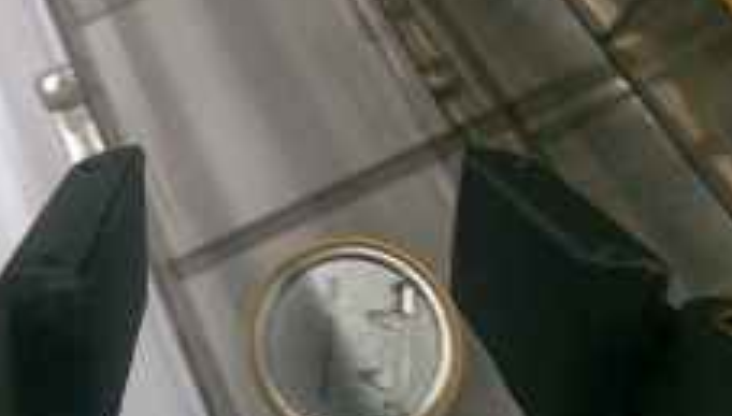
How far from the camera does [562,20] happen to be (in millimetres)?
213

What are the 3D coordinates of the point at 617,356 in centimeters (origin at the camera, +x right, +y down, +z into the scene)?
(2.4, 1.4, 7.6)

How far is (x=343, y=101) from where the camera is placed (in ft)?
0.659

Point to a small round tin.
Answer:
(356,346)

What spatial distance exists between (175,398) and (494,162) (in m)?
0.112

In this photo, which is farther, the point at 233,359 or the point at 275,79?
the point at 275,79

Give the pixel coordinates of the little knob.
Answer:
[59,85]

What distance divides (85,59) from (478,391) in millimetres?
140

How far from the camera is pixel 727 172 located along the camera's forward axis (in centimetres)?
12.4

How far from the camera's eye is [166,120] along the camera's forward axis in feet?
0.628

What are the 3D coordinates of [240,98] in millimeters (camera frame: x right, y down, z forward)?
(-36, -31, 197)

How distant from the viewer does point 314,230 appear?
18.9 centimetres

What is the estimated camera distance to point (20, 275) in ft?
0.216

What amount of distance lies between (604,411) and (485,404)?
10.9 centimetres

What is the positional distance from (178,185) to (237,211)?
1.8 cm

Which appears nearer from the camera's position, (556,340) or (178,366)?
(556,340)

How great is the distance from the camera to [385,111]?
20.2 centimetres

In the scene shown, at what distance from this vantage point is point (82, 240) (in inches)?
2.86

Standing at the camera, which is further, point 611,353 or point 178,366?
point 178,366
